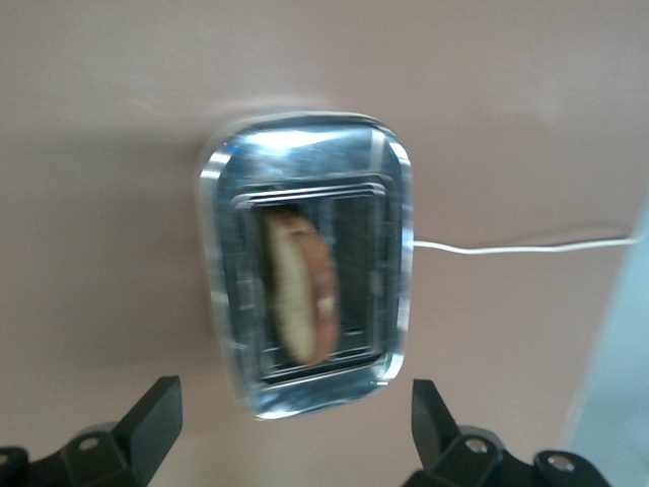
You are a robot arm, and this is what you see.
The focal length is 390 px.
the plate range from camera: no plate in view
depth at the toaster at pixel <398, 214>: 30.3cm
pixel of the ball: ball not visible
